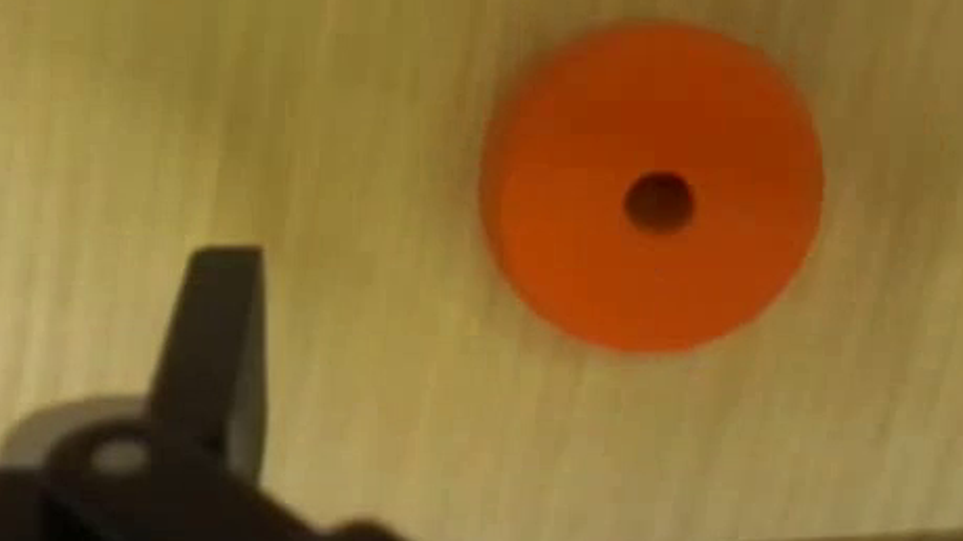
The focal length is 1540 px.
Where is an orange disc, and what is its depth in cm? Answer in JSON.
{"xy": [651, 170], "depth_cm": 16.4}
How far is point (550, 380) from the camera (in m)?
0.178
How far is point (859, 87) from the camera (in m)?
0.170
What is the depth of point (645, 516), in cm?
18.3
